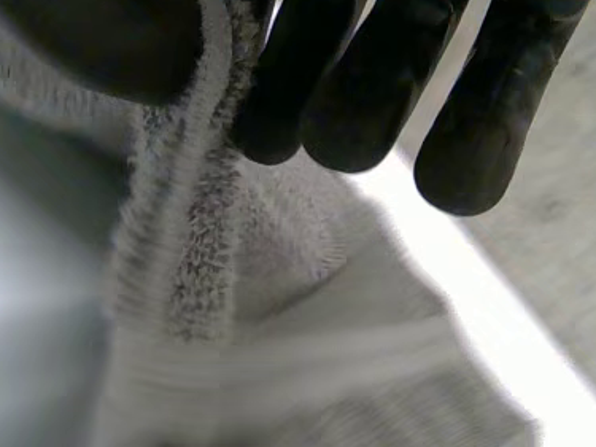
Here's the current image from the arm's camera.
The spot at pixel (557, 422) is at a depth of 489 mm.
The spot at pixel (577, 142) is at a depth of 551 mm.
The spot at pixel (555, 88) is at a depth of 556 mm.
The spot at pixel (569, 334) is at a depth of 571 mm.
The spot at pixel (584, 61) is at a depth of 541 mm.
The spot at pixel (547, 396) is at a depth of 506 mm.
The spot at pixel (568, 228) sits 562 mm from the camera.
